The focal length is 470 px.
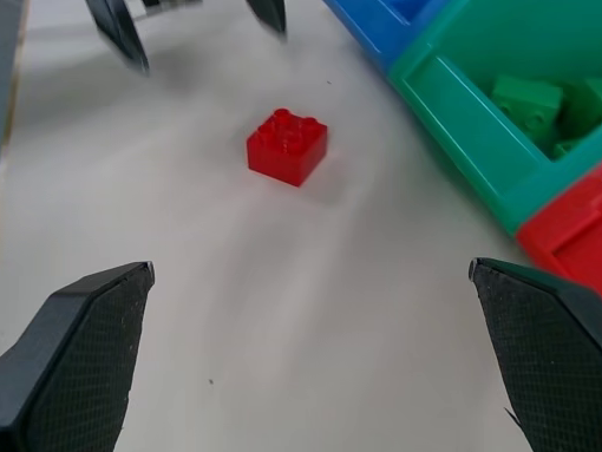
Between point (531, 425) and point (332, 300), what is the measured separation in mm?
124

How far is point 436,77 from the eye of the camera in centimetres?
23.1

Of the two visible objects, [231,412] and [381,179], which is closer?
[231,412]

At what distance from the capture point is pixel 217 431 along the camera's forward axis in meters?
0.162

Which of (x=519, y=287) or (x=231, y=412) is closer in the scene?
(x=519, y=287)

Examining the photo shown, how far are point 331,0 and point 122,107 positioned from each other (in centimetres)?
15.3

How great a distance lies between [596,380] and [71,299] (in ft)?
0.256

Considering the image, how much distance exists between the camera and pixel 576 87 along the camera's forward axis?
0.813ft

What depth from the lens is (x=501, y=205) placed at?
0.187 meters

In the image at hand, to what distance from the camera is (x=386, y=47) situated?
0.266 metres

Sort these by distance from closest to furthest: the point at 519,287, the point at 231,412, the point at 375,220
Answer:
the point at 519,287, the point at 231,412, the point at 375,220

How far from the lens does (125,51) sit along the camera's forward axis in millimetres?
234

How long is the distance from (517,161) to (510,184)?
10mm

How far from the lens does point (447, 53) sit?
235mm

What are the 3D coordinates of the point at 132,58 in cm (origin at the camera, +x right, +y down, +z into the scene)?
(-8.5, -8.5, 23.5)

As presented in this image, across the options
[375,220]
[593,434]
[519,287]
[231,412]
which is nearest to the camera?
[593,434]

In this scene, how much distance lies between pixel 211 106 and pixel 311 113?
2.39 inches

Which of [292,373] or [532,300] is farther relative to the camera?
[292,373]

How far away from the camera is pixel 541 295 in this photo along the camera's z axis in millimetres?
78

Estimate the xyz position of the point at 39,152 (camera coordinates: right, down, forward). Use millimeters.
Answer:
(-144, -40, 254)

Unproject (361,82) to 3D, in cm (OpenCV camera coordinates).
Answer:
(4.0, -9.4, 30.8)

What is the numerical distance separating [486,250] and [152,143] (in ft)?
0.606

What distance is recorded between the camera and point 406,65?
24.2cm
